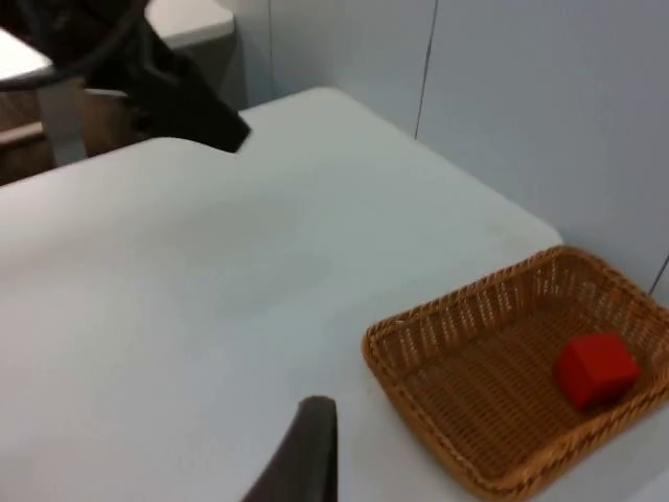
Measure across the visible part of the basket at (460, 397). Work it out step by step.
Real span ~ 19.3 cm
Opposite edges: (476, 281), (595, 449)
Apparent span = sqrt((595 - 476)**2 + (449 - 281)**2) = 206 px
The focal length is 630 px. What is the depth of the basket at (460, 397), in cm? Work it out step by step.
Distance from the camera = focal length * real span / apparent span = 630 * 19.3 / 206 = 59.0 cm
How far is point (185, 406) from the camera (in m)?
0.600
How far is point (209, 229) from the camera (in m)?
0.800
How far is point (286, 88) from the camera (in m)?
1.259
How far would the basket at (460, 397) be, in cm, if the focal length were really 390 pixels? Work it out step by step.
Distance from the camera = focal length * real span / apparent span = 390 * 19.3 / 206 = 36.5 cm
